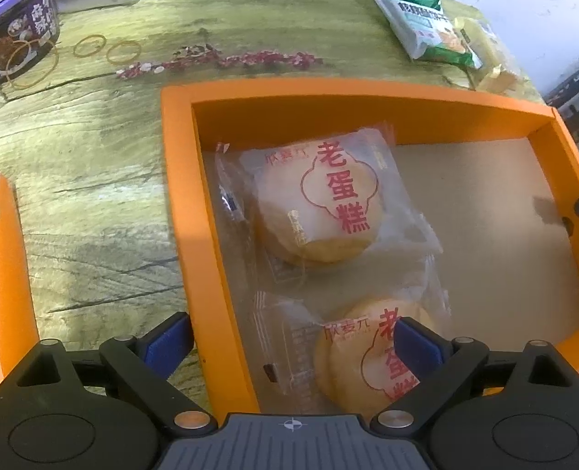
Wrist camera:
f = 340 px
In three-dimensional space, how far apart are the spot at pixel 514,127 and the spot at pixel 298,250?
A: 10.4 inches B: 5.6 inches
A
How far away does the spot at pixel 164,105 sit from the point where this was shot?
A: 6.8 inches B: 11.6 inches C: 19.7 inches D: 4.0 inches
A
Camera distance of the spot at pixel 75,2?
A: 6.3 inches B: 9.1 inches C: 13.2 inches
B
Are the camera and the spot at pixel 38,76 separated by more than 5.9 inches?
A: Yes B: No
A
I'd like the distance from the camera to the spot at pixel 514,127.
A: 2.6 inches B: 5.3 inches C: 10.9 inches
C
Give me the depth of the spot at pixel 294,332.
A: 14.6 inches B: 7.2 inches
B
